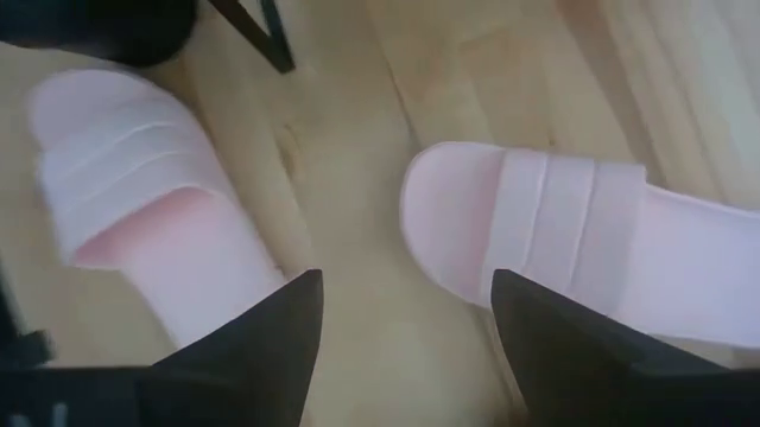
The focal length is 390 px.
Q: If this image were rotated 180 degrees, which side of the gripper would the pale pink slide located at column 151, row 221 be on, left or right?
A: Right.
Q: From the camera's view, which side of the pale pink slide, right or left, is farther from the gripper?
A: Left.
